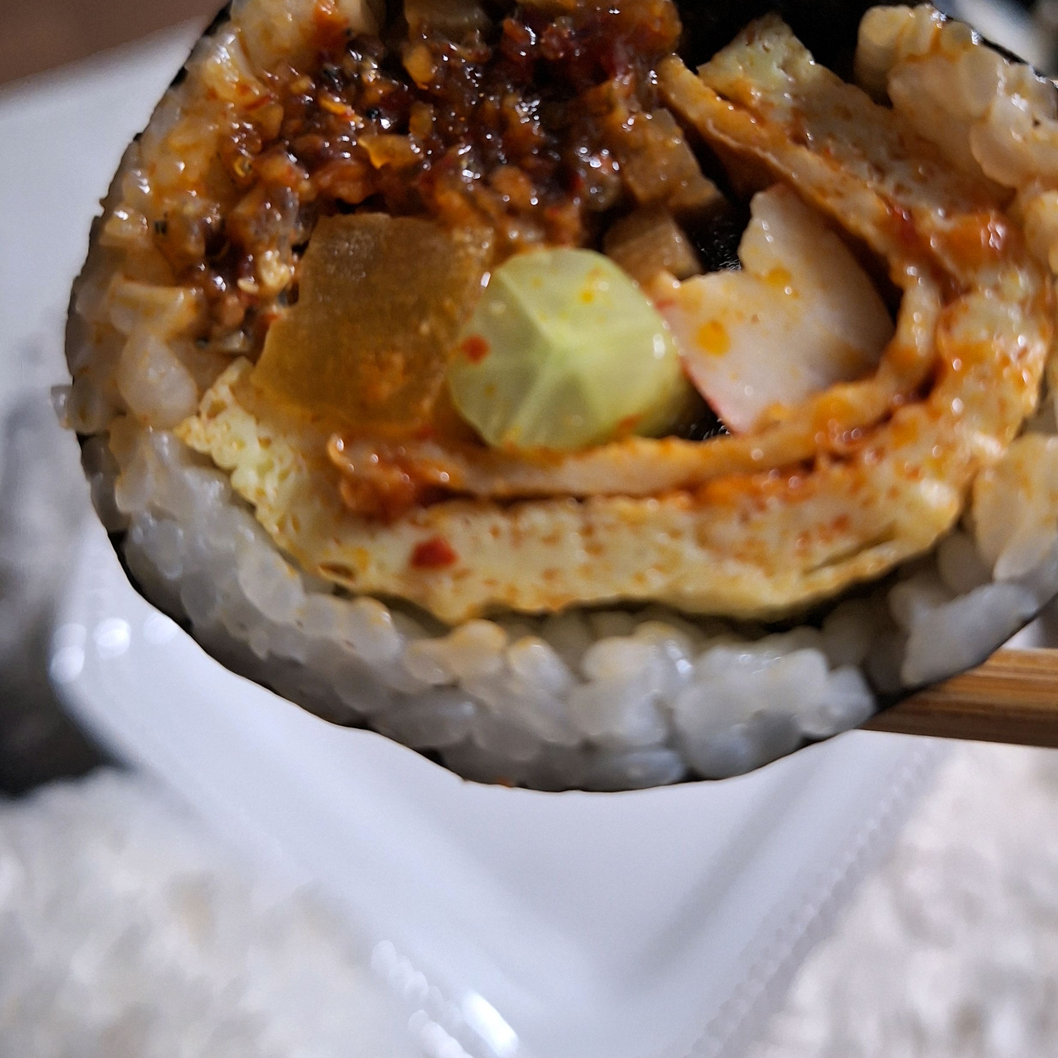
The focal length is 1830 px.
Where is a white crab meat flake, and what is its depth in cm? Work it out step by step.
Position in the image: (778, 316)
Edges: (700, 391), (847, 247)
Span in the image = √((847 - 700)² + (391 - 247)²) = 206 px
True span ≈ 1.0 cm
Depth = focal length · true span / span in the image = 1830 · 1.0 / 206 = 8.9 cm
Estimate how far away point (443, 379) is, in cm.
8.7
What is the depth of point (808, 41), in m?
0.093
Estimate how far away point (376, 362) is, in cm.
8.8
